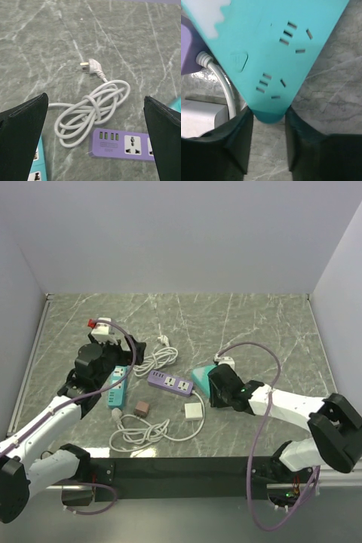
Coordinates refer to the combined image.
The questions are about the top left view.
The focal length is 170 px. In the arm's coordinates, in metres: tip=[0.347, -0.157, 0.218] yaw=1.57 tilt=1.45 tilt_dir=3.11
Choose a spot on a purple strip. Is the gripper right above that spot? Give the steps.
Purple strip: pixel (122, 143)
Where the gripper would land: (66, 143)
Gap right in the picture ≈ 0.098 m
Gap up in the picture ≈ 0.002 m
Picture right, in the arm's axes = (cos(yaw), sin(yaw)) = (cos(1.57), sin(1.57)) = (0.001, 1.000)
Picture up, in the arm's axes = (-sin(yaw), cos(yaw)) = (-1.000, 0.001)
Move = gap right × picture right + gap up × picture up = 0.098 × (0.001, 1.000) + 0.002 × (-1.000, 0.001) = (-0.002, 0.098) m
Goal = tip + move = (0.347, -0.157) + (-0.002, 0.098) = (0.345, -0.059) m
Distance to move = √((-0.002)² + 0.098²) = 0.098 m
Lined up (within 0.02 m)? 0.098 ≥ 0.02, so no
